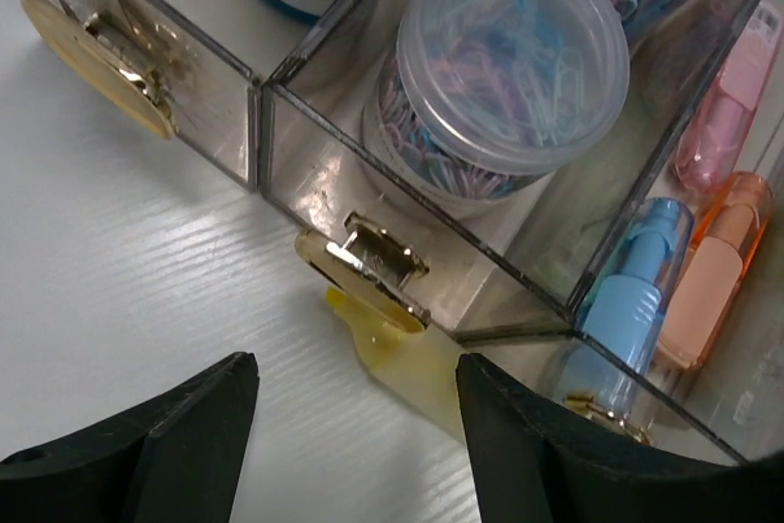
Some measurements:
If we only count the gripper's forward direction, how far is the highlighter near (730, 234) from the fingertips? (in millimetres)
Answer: Approximately 45 mm
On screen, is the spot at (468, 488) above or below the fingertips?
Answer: Below
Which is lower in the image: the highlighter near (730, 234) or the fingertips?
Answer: The fingertips
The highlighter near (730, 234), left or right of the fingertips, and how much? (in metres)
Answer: Right 0.128 m
